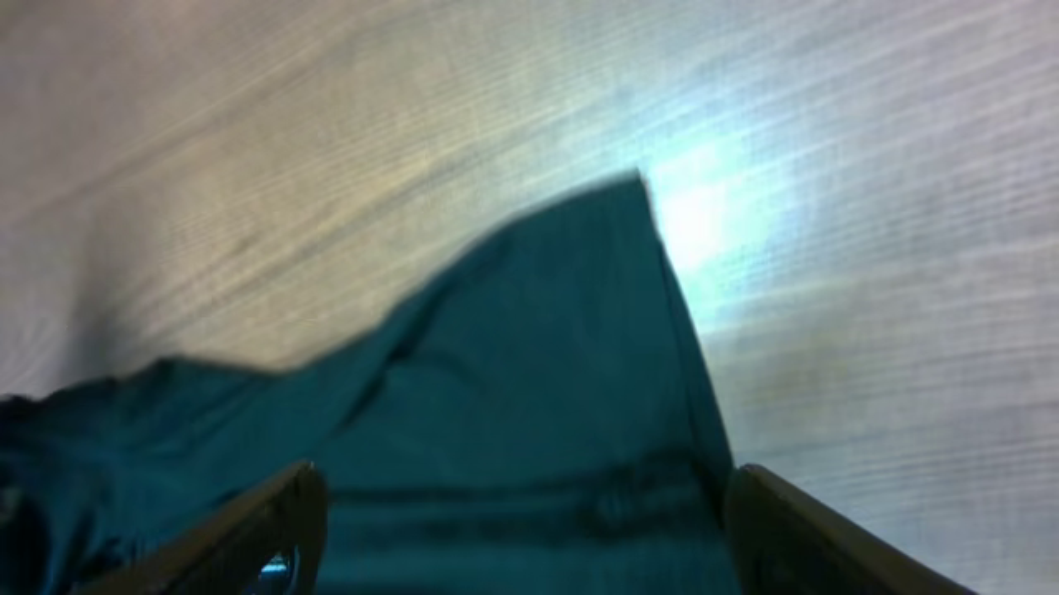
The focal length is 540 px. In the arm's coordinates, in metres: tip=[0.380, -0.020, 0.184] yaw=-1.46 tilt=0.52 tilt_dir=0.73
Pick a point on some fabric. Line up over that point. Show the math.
Fabric: pixel (505, 427)
Going straight down, the gripper lands at: (645, 360)
Offset right in the picture ~ -0.077 m
Offset up in the picture ~ -0.042 m
Picture right, in the arm's axes = (cos(yaw), sin(yaw)) = (cos(-1.46), sin(-1.46)) = (0.111, -0.994)
Picture up, in the arm's axes = (-sin(yaw), cos(yaw)) = (0.994, 0.111)
Move = offset right * picture right + offset up * picture up = -0.077 * (0.111, -0.994) + (-0.042) * (0.994, 0.111) = (-0.050, 0.072) m
Goal = tip + move = (0.380, -0.020) + (-0.050, 0.072) = (0.330, 0.052) m
Distance to move = sqrt((-0.050)**2 + 0.072**2) = 0.088 m
Lined up before moving (within 0.02 m)? 0.088 >= 0.02, so no
